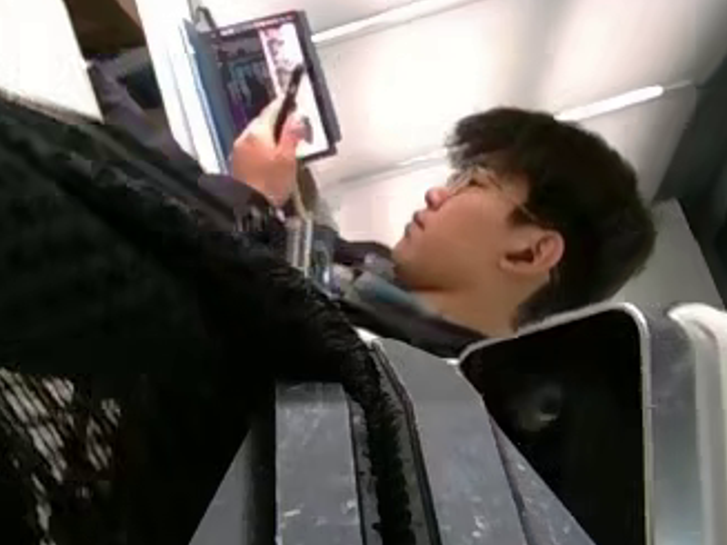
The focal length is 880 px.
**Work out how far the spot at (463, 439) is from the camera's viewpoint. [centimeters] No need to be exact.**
About 8 cm from the camera.

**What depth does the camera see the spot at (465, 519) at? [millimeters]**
67 mm, roughly.

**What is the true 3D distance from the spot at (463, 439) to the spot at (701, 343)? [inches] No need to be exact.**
I get 3 in.

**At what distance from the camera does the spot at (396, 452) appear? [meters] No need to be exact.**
It's about 0.07 m away.

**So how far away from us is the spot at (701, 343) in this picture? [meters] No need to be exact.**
Looks like 0.13 m.

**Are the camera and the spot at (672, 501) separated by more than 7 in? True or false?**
false

